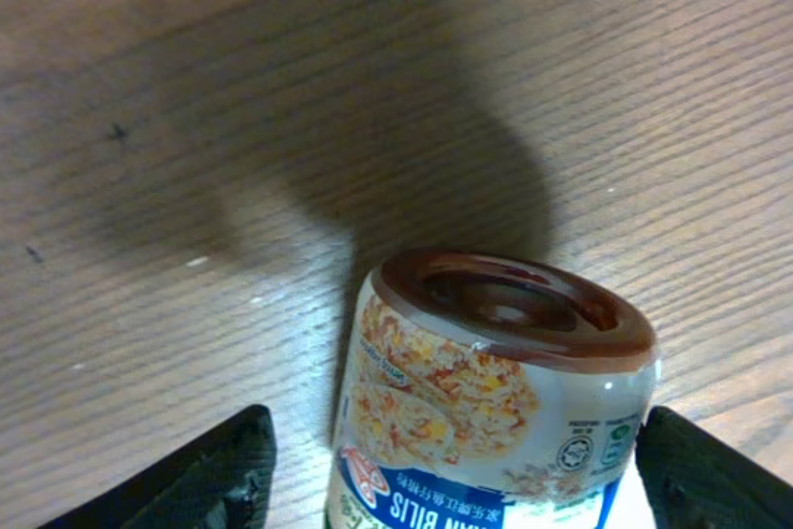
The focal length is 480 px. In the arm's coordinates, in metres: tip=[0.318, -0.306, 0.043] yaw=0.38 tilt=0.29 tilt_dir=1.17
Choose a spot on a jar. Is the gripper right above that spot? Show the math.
Jar: at (500, 381)
Spot straight below the gripper: (448, 434)
Offset right in the picture: about 0.006 m
Offset up in the picture: about 0.019 m
Picture right, in the arm's axes = (cos(yaw), sin(yaw)) = (cos(0.38), sin(0.38)) = (0.929, 0.371)
Picture up, in the arm's axes = (-sin(yaw), cos(yaw)) = (-0.371, 0.929)
Move = offset right * picture right + offset up * picture up = 0.006 * (0.929, 0.371) + 0.019 * (-0.371, 0.929) = (-0.001, 0.020) m
Goal = tip + move = (0.318, -0.306) + (-0.001, 0.020) = (0.317, -0.286) m
Length of the move = sqrt((-0.001)^2 + 0.020^2) = 0.02002 m
Lined up (within 0.02 m)? 0.02002 >= 0.02, so no
